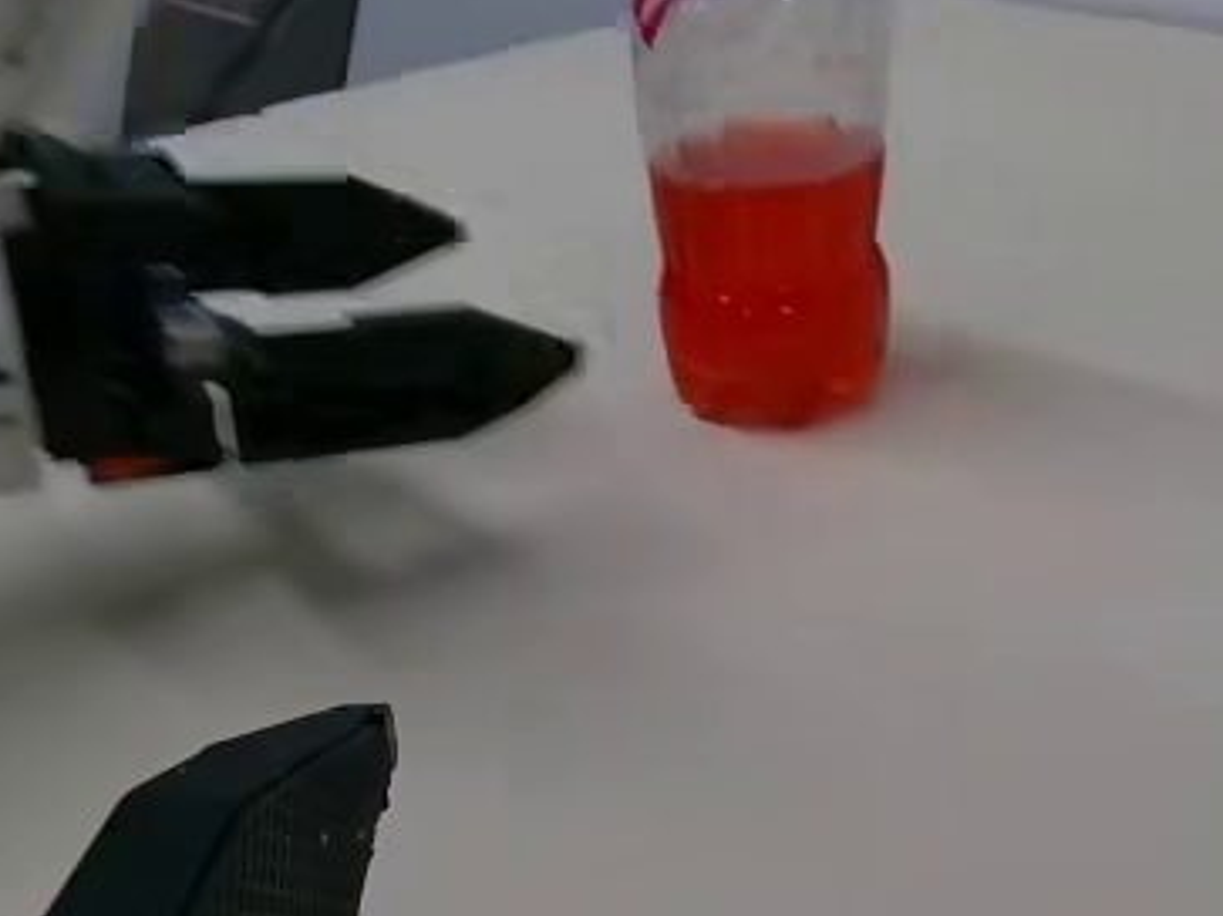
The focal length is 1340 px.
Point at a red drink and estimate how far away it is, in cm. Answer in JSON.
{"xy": [766, 200], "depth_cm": 31.1}
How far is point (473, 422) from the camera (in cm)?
28.4
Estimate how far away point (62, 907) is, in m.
0.068
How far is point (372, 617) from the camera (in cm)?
29.8
